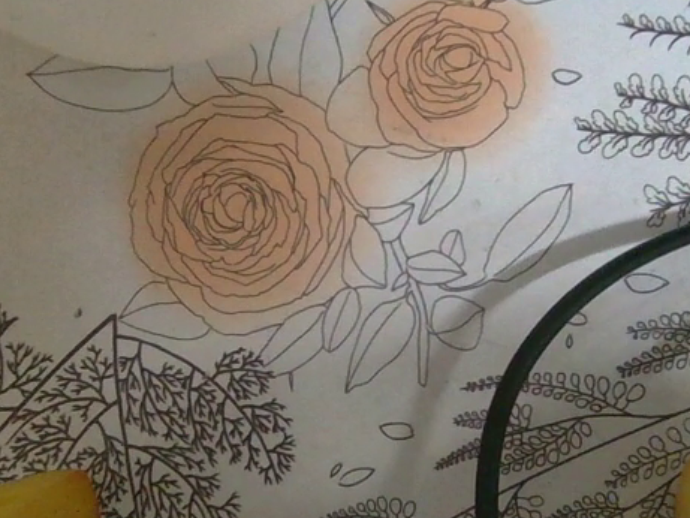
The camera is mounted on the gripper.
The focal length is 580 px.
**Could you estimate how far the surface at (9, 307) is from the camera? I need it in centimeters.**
Around 10.4 cm.

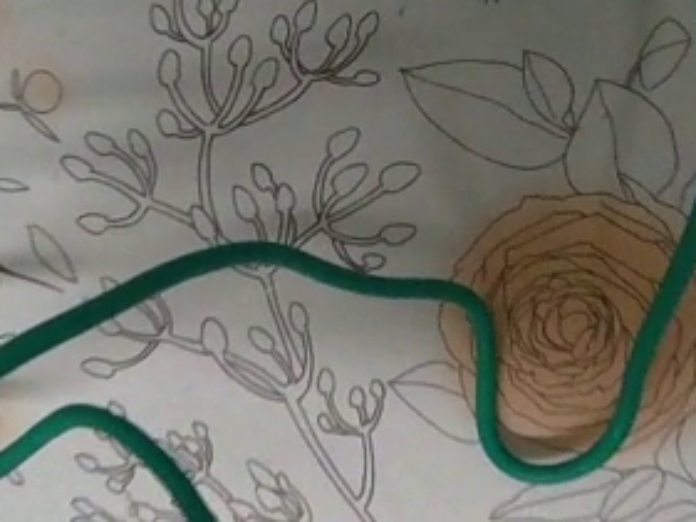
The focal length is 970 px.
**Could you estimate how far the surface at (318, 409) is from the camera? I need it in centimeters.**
Around 14.8 cm.

